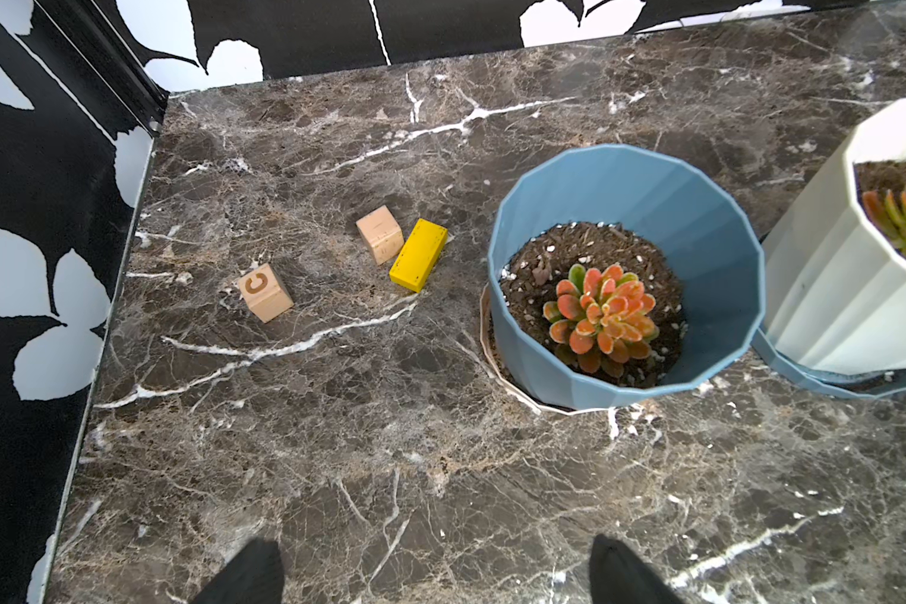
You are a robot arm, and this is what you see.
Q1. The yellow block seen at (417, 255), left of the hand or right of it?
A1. Left

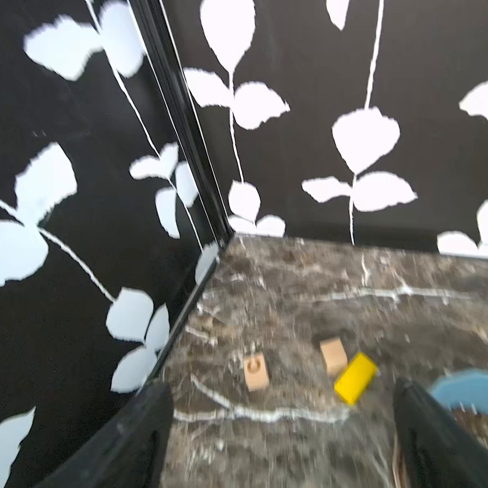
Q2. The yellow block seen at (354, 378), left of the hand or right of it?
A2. Right

